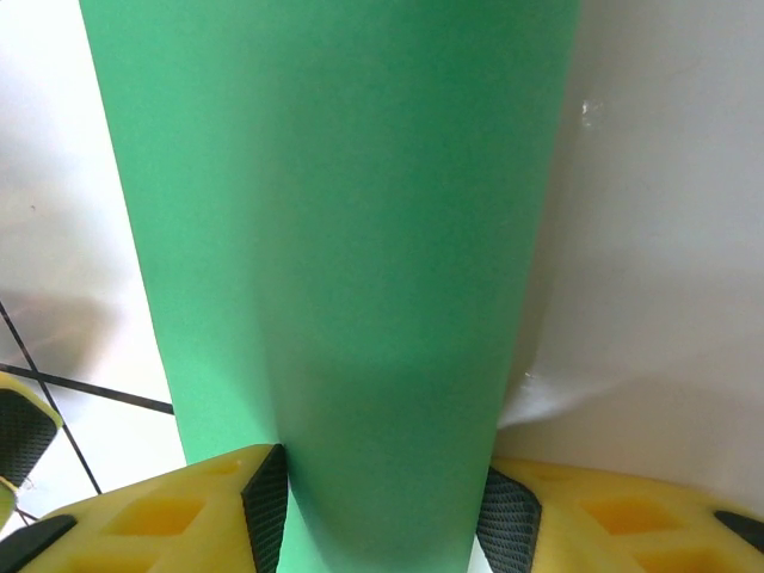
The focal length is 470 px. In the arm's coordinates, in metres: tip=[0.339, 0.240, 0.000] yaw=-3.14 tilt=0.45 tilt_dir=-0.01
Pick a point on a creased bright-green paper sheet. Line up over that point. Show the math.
Creased bright-green paper sheet: at (332, 161)
Where the gripper would land: (392, 465)
Offset right in the image ≈ -0.001 m
Offset up in the image ≈ 0.061 m
Image right, in the arm's axes = (cos(yaw), sin(yaw)) = (cos(-3.14), sin(-3.14)) = (-1.000, -0.002)
Image up, in the arm's axes = (-sin(yaw), cos(yaw)) = (0.002, -1.000)
Move = offset right · image right + offset up · image up = -0.001 · (-1.000, -0.002) + 0.061 · (0.002, -1.000) = (0.001, -0.061) m
Goal = tip + move = (0.339, 0.240) + (0.001, -0.061) = (0.340, 0.179) m
Distance to move = √(0.001² + (-0.061)²) = 0.061 m
Lined up before the move (within 0.02 m)? 0.061 ≥ 0.02, so no
